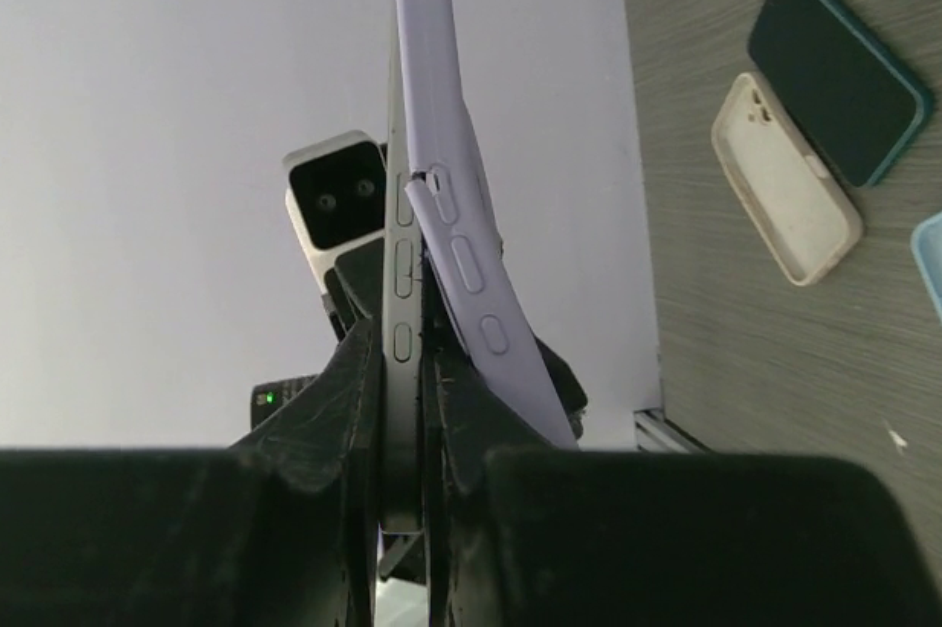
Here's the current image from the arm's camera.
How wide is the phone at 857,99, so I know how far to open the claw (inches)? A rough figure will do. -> 3 inches
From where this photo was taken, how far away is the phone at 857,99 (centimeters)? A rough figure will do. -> 38 centimeters
